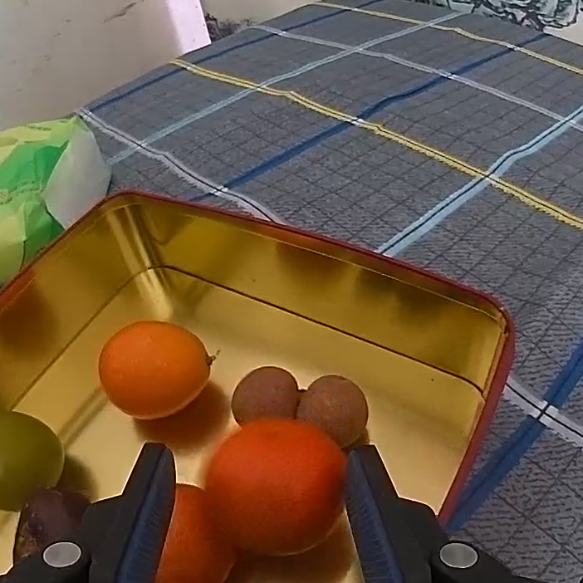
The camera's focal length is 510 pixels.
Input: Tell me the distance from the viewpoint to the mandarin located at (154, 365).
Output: 17.3 centimeters
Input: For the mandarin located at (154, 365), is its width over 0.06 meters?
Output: nope
